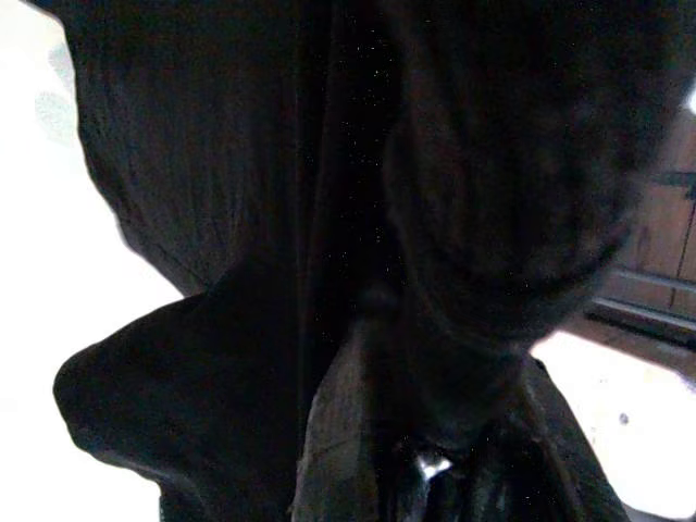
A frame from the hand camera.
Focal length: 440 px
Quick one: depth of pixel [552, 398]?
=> Around 2.5 inches.
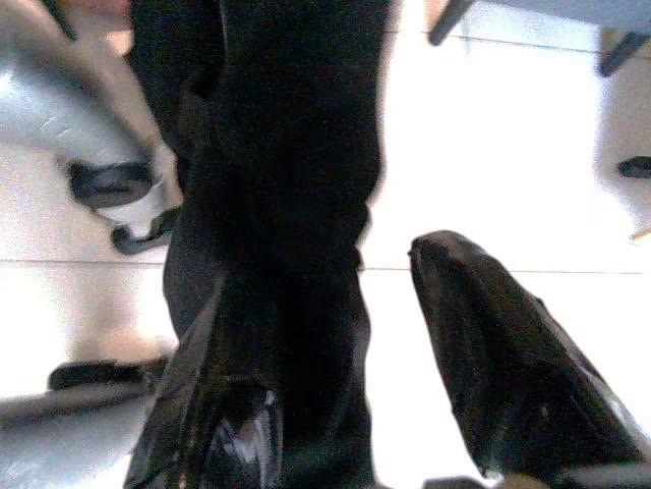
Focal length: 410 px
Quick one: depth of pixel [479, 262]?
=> Around 3.1 inches.
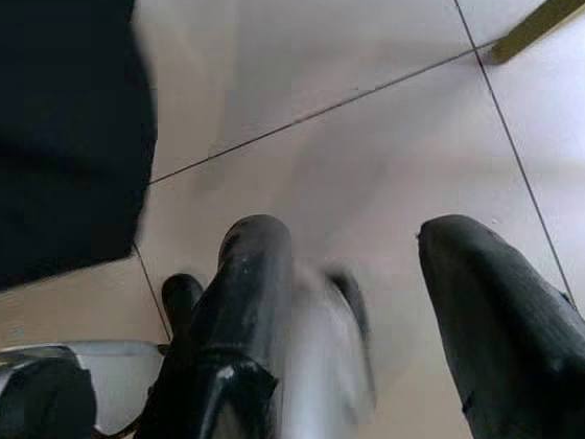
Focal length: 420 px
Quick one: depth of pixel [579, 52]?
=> Around 21.8 inches.
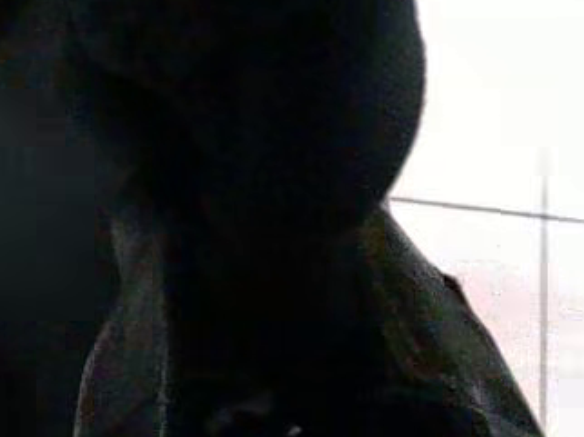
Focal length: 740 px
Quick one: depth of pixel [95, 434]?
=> Around 2.4 inches.
